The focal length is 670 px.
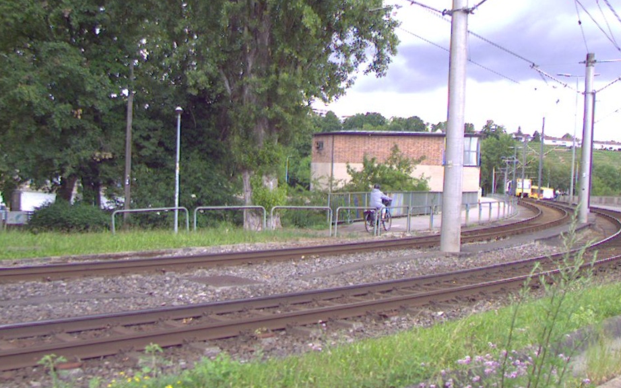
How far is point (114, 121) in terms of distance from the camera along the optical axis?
23.4m

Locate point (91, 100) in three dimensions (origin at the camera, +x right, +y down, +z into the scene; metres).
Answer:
(-6.94, -2.86, 20.75)

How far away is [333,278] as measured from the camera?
11.4m

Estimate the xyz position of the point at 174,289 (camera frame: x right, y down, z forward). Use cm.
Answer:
(-198, 133, 956)

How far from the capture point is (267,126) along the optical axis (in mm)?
21873

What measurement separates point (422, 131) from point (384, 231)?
1296 inches

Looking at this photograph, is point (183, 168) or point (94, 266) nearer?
point (94, 266)

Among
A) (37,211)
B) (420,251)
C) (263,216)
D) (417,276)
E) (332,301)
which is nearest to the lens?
(332,301)

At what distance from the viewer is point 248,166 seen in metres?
21.9

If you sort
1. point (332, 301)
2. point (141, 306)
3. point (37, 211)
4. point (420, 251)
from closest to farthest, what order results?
point (141, 306), point (332, 301), point (420, 251), point (37, 211)

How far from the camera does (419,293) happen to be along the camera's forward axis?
1052 centimetres

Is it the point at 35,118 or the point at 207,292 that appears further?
the point at 35,118

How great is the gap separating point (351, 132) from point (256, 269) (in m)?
44.6

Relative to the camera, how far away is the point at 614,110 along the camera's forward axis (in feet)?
130

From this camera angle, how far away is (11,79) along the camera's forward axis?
19721mm

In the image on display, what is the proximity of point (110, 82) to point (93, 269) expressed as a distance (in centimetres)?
1387

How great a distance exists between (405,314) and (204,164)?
1738 centimetres

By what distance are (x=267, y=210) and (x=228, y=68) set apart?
15.3 ft

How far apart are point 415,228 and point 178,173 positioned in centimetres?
874

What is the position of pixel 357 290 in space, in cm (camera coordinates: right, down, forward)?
(71, 141, 1020)

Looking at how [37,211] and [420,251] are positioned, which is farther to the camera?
[37,211]

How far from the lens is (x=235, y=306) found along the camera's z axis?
333 inches

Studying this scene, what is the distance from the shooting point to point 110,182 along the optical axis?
2607 cm
